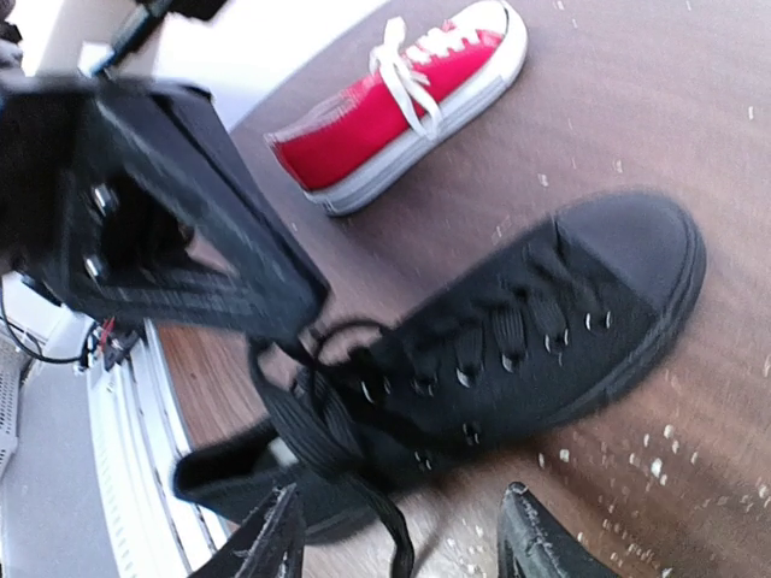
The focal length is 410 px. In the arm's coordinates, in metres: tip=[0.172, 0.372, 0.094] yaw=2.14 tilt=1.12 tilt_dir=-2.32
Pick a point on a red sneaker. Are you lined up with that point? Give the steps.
Red sneaker: pixel (365, 135)
Spot straight below the gripper: (488, 519)
Gap right in the picture ~ -0.037 m
Gap up in the picture ~ 0.231 m
Picture right, in the arm's axes = (cos(yaw), sin(yaw)) = (cos(2.14), sin(2.14)) = (-0.539, 0.842)
Picture up, in the arm's axes = (-sin(yaw), cos(yaw)) = (-0.842, -0.539)
Move = gap right * picture right + gap up * picture up = -0.037 * (-0.539, 0.842) + 0.231 * (-0.842, -0.539) = (-0.175, -0.156) m
Goal = tip + move = (0.172, 0.372) + (-0.175, -0.156) = (-0.003, 0.216) m
Length of the move = sqrt((-0.175)**2 + (-0.156)**2) = 0.234 m
Lined up (within 0.02 m)? 0.234 >= 0.02, so no
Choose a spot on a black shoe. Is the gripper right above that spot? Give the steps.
Black shoe: pixel (545, 334)
Spot straight below the gripper: (488, 519)
Gap right in the picture ~ 0.041 m
Gap up in the picture ~ 0.055 m
Picture right, in the arm's axes = (cos(yaw), sin(yaw)) = (cos(2.14), sin(2.14)) = (-0.539, 0.842)
Picture up, in the arm's axes = (-sin(yaw), cos(yaw)) = (-0.842, -0.539)
Move = gap right * picture right + gap up * picture up = 0.041 * (-0.539, 0.842) + 0.055 * (-0.842, -0.539) = (-0.068, 0.005) m
Goal = tip + move = (0.172, 0.372) + (-0.068, 0.005) = (0.104, 0.377) m
Length of the move = sqrt((-0.068)**2 + 0.005**2) = 0.068 m
Lined up (within 0.02 m)? 0.068 >= 0.02, so no
